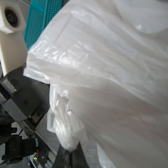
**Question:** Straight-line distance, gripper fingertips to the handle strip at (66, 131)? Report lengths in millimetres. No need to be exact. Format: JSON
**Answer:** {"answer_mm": 25}

